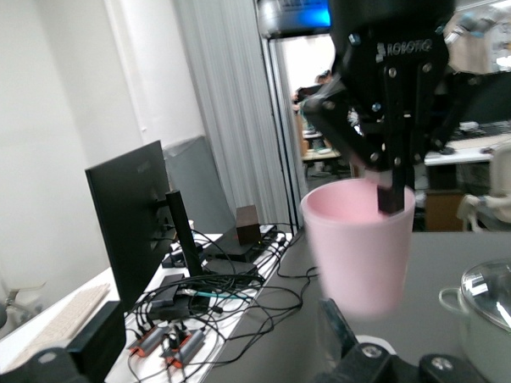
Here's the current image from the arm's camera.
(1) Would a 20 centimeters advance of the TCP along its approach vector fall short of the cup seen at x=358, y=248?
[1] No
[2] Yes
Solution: 1
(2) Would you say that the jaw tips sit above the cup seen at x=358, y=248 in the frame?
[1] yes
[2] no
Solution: 2
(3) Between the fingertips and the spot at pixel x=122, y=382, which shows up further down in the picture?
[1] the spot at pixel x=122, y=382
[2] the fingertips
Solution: 1
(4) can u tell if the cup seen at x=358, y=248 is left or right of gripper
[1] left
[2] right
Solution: 2
